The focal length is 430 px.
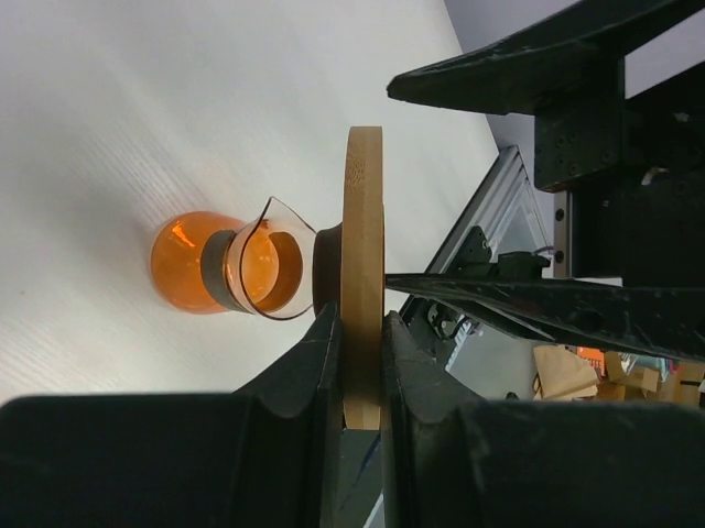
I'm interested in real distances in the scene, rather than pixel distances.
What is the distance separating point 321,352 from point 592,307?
3.78 inches

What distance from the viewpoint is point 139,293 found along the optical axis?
34.4 cm

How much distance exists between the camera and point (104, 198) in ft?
1.062

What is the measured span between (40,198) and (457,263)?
0.524 meters

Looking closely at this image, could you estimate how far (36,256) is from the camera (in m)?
0.295

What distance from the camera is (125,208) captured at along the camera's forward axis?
335 mm

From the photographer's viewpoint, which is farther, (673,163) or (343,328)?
(673,163)

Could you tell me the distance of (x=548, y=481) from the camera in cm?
3.0

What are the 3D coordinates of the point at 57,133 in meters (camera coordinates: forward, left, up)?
(0.301, 0.212, 0.093)

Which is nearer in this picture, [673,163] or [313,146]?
[673,163]

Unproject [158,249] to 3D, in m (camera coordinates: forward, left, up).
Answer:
(0.347, 0.162, 0.013)

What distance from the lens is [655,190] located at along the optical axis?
0.514 ft

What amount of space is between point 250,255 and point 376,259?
0.590 feet

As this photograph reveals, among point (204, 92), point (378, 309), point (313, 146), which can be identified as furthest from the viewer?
point (313, 146)

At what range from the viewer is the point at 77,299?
1.028ft

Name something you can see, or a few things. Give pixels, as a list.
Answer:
- wooden ring [364,220]

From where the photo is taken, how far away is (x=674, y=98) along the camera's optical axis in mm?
163

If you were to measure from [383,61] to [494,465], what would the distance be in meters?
0.583
